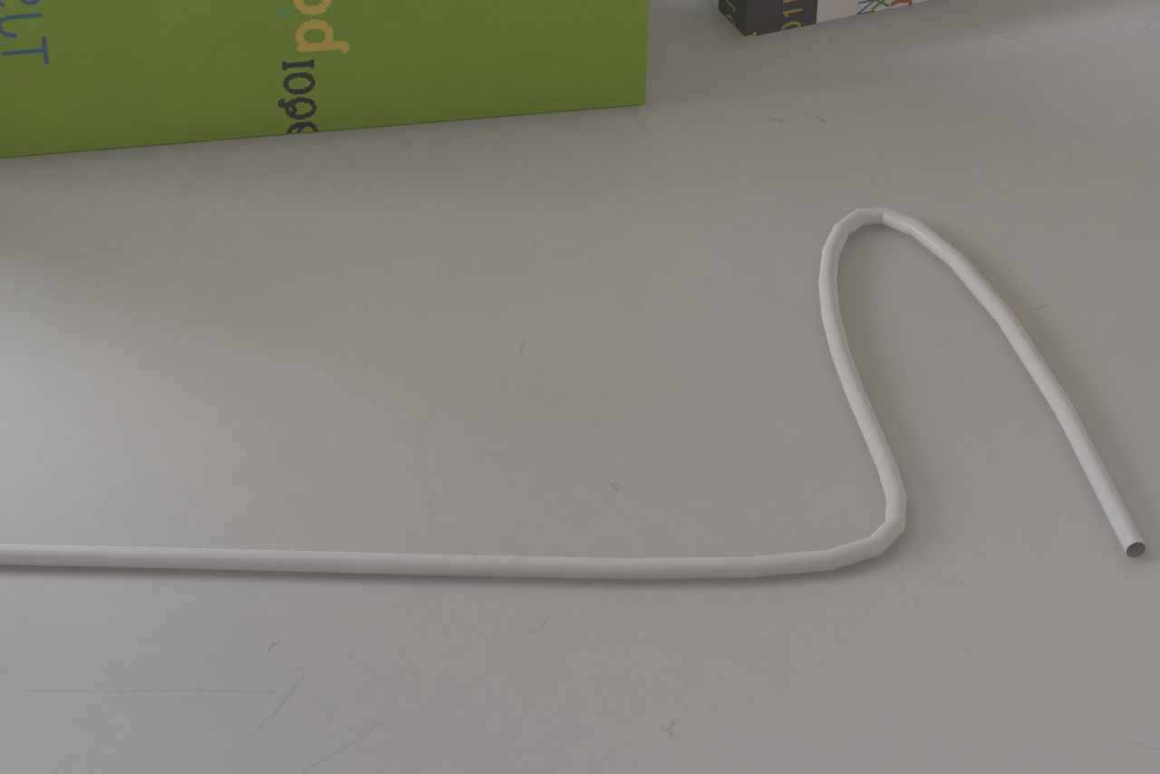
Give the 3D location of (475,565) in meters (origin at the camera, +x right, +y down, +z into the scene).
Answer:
(-0.016, 0.028, 0.399)

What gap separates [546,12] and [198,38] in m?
0.07

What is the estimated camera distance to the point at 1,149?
0.50 metres

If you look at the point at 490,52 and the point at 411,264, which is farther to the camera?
the point at 490,52

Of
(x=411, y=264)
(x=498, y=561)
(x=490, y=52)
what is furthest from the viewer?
(x=490, y=52)

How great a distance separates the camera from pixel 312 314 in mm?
459

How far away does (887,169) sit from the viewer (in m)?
0.50

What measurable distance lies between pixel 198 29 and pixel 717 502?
150mm

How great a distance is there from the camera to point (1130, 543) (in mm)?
406

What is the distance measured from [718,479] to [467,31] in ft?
0.41

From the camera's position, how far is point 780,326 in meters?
0.46

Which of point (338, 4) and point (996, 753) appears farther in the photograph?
point (338, 4)

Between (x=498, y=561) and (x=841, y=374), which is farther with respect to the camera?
(x=841, y=374)

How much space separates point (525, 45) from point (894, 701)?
7.13 inches

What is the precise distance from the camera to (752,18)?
54.2 centimetres

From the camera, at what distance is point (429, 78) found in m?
0.51

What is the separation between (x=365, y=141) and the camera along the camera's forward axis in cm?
50.8

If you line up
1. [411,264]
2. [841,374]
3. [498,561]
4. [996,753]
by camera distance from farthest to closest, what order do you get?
[411,264]
[841,374]
[498,561]
[996,753]

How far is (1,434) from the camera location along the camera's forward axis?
0.43 metres

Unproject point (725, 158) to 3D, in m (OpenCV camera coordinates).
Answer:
(0.029, -0.046, 0.505)

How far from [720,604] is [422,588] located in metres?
0.05

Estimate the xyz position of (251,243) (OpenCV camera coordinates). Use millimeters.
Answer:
(-62, -27, 478)

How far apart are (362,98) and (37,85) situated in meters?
0.06
